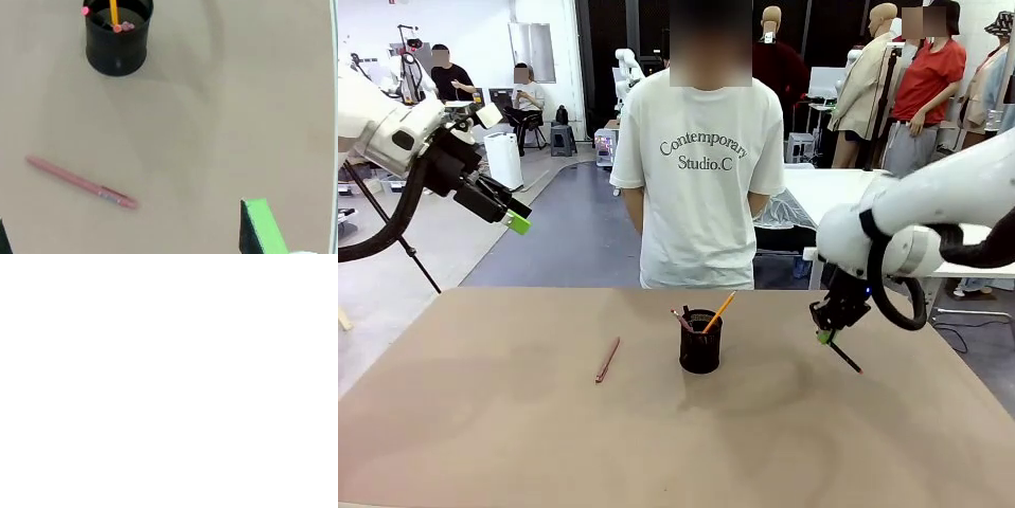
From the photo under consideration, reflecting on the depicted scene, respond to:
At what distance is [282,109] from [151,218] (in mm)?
230

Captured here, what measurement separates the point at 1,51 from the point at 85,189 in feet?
0.744

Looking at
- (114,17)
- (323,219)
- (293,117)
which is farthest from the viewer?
(293,117)

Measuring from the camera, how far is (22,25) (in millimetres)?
565

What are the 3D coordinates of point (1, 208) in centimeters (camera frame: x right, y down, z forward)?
(-19.3, 9.8, 46.5)

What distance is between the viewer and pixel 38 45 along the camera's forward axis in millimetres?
556

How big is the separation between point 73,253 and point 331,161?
0.349 m

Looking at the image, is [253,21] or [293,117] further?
[253,21]

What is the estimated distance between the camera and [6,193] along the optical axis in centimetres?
47.4

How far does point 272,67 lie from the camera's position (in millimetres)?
592

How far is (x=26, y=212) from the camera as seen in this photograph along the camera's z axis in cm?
46.9

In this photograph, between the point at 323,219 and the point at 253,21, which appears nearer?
the point at 323,219

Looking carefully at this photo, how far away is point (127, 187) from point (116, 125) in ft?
0.264

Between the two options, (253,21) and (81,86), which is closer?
(81,86)

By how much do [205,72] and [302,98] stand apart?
141 mm

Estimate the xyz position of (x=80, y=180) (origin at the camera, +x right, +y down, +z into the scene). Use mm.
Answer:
(-102, 63, 489)

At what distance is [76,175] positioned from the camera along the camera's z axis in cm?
49.5

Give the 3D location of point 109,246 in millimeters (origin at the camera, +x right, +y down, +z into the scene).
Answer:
(-65, 136, 468)

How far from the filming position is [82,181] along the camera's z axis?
0.489m

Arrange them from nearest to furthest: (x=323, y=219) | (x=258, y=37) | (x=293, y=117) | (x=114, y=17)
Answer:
(x=114, y=17)
(x=323, y=219)
(x=293, y=117)
(x=258, y=37)

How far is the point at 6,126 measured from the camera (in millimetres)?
505

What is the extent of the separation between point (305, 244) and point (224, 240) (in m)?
0.105

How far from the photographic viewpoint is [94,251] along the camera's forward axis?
18.26 inches
